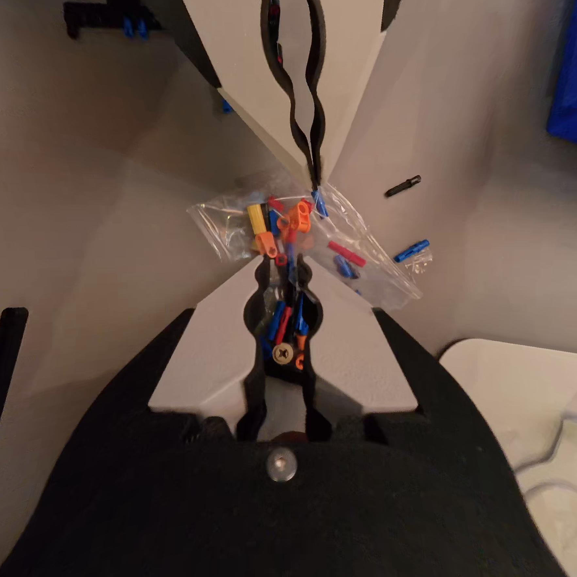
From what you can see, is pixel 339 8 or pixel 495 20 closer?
pixel 339 8

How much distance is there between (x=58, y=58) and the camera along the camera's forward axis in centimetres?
15.4

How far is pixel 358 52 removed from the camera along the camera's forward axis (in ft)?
0.287

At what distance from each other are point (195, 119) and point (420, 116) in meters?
0.153

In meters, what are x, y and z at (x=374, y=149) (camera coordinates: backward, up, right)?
(-0.177, 0.095, 0.058)

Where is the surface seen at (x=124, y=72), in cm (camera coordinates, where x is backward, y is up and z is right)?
(-15.8, 13.6, -10.2)

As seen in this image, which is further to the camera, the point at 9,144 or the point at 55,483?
the point at 9,144

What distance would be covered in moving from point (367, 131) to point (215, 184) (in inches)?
4.28

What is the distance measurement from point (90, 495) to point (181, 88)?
0.668 ft

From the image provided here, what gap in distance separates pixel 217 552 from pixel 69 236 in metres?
0.177

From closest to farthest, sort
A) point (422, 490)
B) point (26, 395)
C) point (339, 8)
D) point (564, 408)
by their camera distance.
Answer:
point (422, 490) < point (339, 8) < point (26, 395) < point (564, 408)

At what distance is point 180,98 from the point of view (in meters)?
0.162

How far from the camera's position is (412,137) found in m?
0.180

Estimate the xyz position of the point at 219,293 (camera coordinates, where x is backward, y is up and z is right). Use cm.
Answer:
(-10.1, -0.1, -2.7)

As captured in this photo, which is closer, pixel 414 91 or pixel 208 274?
pixel 208 274

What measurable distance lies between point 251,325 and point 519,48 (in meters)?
0.282

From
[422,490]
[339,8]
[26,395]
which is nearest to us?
[422,490]

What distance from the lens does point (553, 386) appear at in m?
0.181

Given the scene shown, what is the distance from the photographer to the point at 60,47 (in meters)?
0.154

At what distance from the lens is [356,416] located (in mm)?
65

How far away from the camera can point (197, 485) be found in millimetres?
47

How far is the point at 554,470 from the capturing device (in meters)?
0.174

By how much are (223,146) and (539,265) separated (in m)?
0.232
